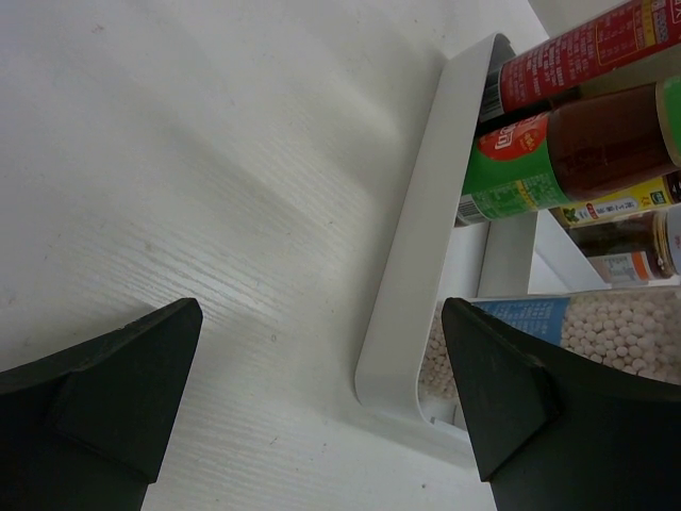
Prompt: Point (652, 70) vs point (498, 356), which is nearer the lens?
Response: point (498, 356)

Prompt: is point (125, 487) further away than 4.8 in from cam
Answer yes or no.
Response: no

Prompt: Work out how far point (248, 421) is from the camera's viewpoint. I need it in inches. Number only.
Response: 7.0

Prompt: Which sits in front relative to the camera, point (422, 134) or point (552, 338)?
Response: point (552, 338)

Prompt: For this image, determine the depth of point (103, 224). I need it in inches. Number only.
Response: 6.0

